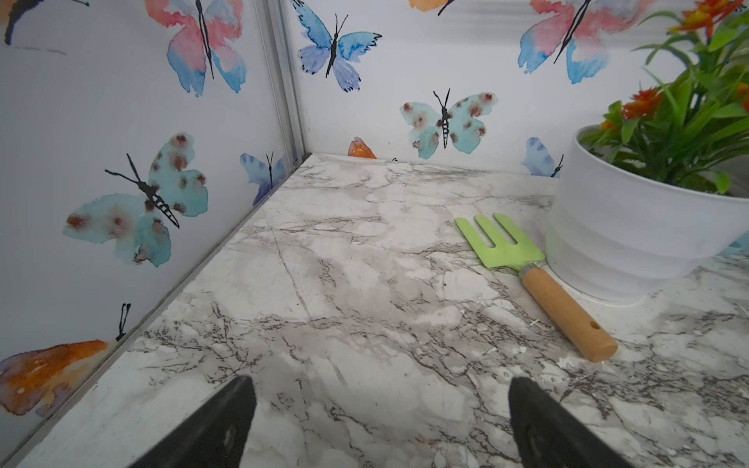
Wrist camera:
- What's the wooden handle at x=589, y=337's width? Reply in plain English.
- 2.3 cm
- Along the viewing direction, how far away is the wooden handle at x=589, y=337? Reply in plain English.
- Roughly 19.3 cm from the viewpoint.
